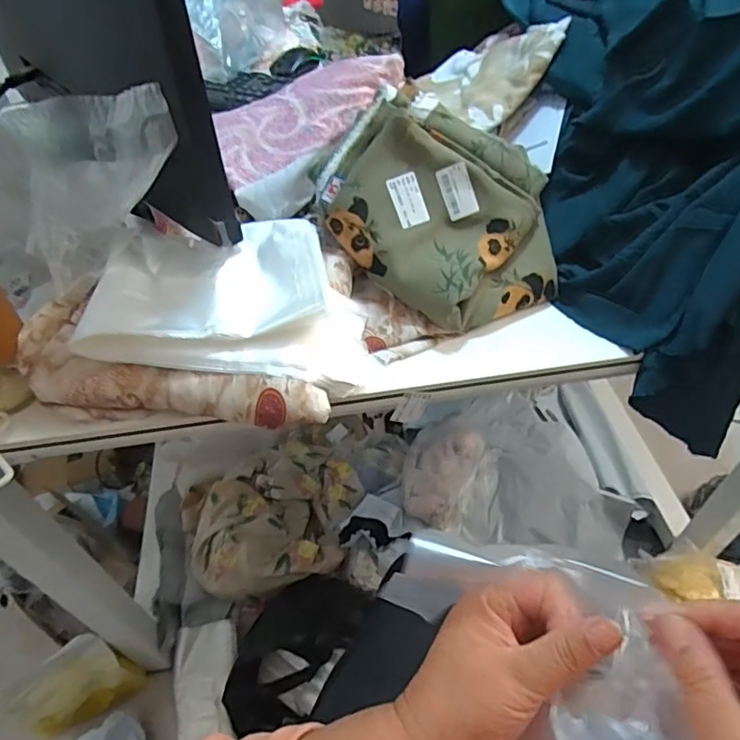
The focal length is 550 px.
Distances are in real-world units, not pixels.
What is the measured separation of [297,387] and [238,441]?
0.753 meters

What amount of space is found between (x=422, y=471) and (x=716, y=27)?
808 millimetres

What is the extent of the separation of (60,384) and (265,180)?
28.2cm

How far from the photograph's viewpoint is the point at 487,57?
702 mm

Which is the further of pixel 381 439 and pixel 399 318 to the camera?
pixel 381 439

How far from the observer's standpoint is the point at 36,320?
0.484 metres

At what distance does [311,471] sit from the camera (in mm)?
1141

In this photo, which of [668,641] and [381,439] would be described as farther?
[381,439]

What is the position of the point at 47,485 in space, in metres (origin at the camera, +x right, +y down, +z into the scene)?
(-0.695, 0.249, 1.183)

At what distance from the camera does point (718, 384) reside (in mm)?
512

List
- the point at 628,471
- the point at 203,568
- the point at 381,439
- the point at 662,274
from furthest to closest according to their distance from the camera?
the point at 381,439 → the point at 628,471 → the point at 203,568 → the point at 662,274

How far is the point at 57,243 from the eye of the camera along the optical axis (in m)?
0.478

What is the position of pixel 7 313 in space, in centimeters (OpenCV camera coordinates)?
(-29.8, -4.7, 45.1)

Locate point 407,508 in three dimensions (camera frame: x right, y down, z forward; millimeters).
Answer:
(72, 270, 1069)

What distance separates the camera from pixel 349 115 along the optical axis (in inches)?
23.22

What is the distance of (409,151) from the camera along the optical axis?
0.533 m

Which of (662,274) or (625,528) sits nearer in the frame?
(662,274)

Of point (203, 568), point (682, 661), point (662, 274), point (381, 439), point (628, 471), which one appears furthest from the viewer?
point (381, 439)

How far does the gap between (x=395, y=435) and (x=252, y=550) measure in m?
0.421

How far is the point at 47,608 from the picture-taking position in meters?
0.966

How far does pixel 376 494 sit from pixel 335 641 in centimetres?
30.3

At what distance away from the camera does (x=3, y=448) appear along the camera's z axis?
1.538 ft

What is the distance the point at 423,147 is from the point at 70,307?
1.189ft
